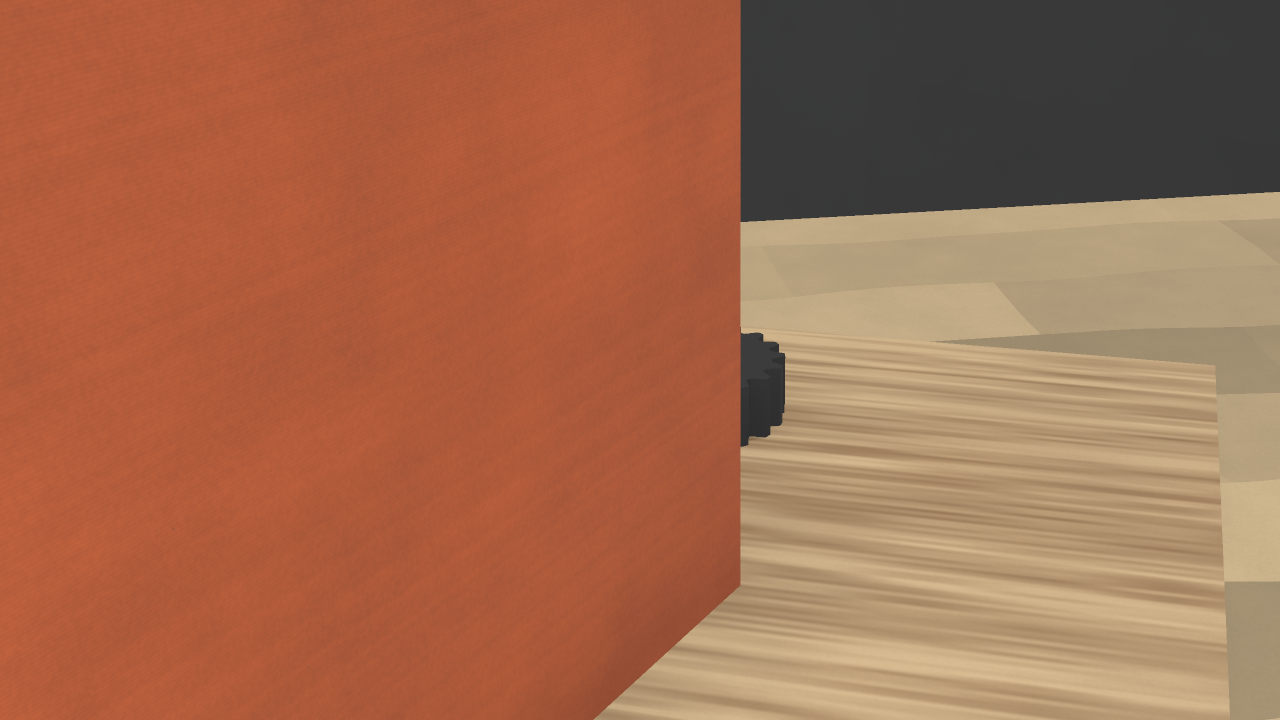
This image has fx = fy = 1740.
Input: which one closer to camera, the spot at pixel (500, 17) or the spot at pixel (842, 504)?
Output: That would be the spot at pixel (500, 17).
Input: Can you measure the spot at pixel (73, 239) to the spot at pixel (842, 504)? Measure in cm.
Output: Estimated: 23.5cm.
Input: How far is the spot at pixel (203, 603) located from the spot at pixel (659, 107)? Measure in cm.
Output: I'd say 12.2cm.
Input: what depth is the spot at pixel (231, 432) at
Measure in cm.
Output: The depth is 22.3cm.
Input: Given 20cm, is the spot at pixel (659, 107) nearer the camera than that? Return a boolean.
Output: False
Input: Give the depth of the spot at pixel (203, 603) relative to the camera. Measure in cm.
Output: About 22.4cm.
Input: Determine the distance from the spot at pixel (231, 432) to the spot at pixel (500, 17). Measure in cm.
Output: roughly 7.5cm
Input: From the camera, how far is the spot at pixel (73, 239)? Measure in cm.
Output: It's roughly 19.5cm from the lens.
